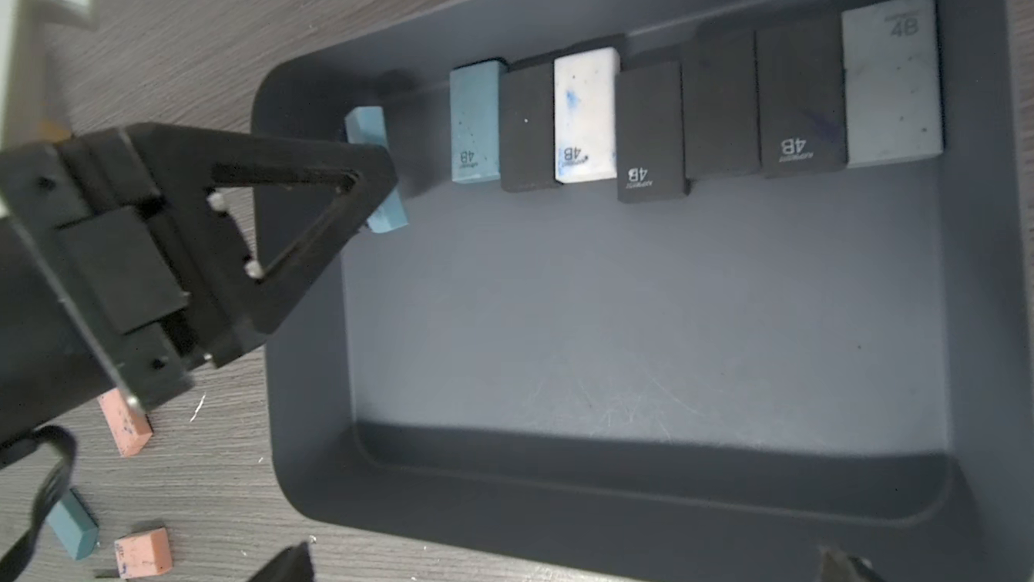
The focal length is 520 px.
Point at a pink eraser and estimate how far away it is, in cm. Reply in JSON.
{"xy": [145, 559], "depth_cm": 33.8}
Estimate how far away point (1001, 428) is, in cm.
14.1
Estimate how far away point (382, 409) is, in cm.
26.0
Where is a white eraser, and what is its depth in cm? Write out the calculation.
Position in the image: (586, 71)
Opposite edges: (586, 52), (586, 180)
Apparent size = 180 - 52 = 128 px
Real size ≈ 4.6 cm
Distance from the camera = focal length × real size / apparent size = 520 × 4.6 / 128 = 18.7 cm
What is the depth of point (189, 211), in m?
0.14
